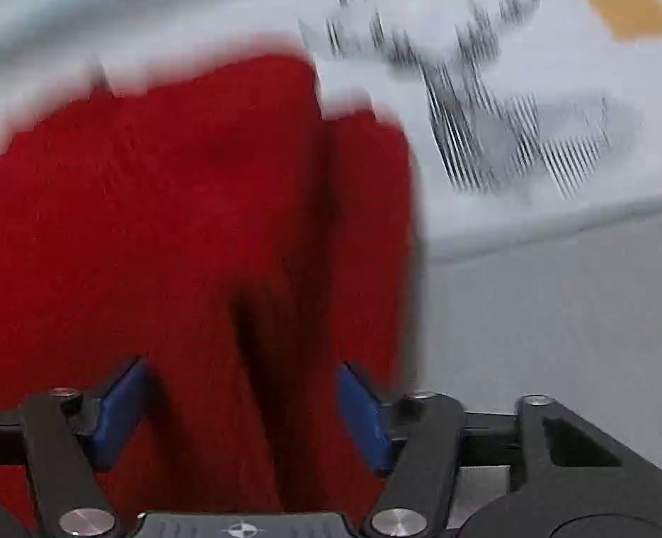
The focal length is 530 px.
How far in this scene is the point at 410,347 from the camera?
0.747 ft

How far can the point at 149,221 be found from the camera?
0.584 feet

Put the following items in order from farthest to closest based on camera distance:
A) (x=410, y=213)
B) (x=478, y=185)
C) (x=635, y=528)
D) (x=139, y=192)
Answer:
1. (x=478, y=185)
2. (x=410, y=213)
3. (x=139, y=192)
4. (x=635, y=528)

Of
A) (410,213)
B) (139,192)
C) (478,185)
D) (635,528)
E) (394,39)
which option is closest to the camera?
(635,528)

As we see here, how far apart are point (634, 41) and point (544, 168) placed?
0.440ft

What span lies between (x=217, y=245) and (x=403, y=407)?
0.087m

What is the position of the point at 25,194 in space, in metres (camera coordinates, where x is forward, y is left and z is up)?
(0.208, 0.136, 0.033)

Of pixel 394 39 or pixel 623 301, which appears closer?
pixel 623 301

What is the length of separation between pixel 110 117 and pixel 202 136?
0.062m

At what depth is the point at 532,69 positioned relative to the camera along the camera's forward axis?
292 mm

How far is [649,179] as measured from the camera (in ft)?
0.772

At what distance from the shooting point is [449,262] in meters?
0.244

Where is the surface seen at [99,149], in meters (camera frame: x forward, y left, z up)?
(0.213, 0.101, 0.053)

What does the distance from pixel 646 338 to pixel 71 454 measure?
220mm

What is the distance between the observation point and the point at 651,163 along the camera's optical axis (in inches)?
9.42

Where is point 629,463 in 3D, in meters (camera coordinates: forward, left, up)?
(0.071, -0.048, -0.031)

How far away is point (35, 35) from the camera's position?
0.517 metres

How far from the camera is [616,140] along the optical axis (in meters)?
0.252

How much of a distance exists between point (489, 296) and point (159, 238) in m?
0.144

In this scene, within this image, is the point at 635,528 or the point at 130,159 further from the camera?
the point at 130,159

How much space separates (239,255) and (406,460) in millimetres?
96

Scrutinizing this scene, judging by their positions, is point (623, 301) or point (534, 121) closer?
point (623, 301)

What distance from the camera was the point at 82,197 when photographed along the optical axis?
19.6cm
